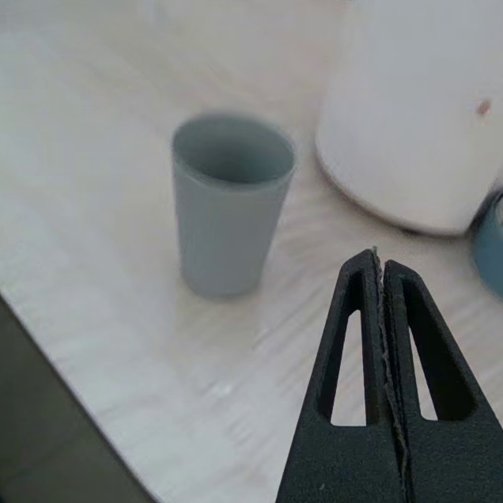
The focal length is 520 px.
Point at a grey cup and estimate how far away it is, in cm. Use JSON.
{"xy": [231, 202], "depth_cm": 30.3}
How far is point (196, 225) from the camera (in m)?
0.33
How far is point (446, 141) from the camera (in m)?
0.39
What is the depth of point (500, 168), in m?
0.41
